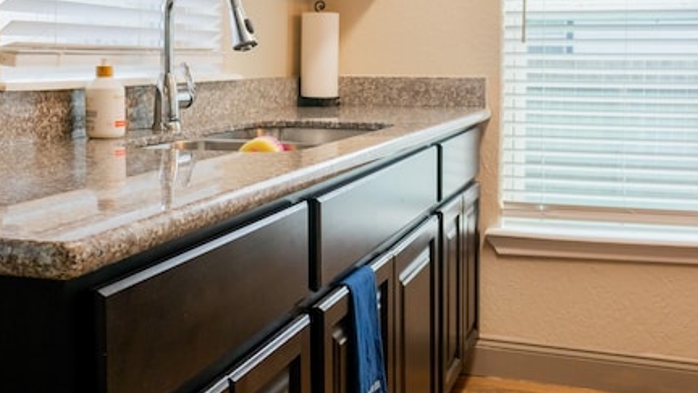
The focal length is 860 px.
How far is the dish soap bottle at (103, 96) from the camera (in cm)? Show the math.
Endpoints: (105, 62), (106, 138)
True span ≈ 15.2 cm
Apparent span = √((106 - 105)² + (138 - 62)²) = 76 px
Distance from the camera = focal length · true span / apparent span = 860 · 15.2 / 76 = 172.0 cm
